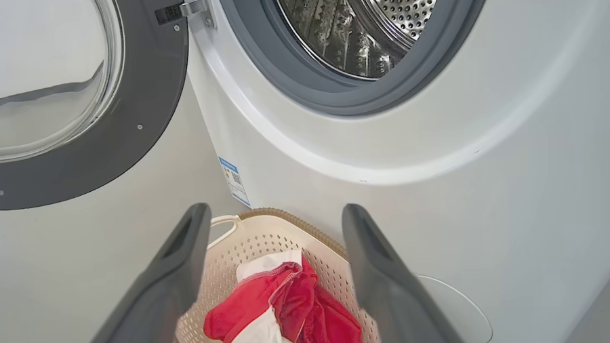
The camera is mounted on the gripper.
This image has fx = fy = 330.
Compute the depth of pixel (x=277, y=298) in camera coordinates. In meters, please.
0.405
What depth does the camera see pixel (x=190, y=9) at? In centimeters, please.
44.9
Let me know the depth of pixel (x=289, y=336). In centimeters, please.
40.0
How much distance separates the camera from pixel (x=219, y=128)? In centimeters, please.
59.9
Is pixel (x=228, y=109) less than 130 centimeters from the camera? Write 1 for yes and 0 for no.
1
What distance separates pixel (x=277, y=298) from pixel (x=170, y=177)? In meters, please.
0.619
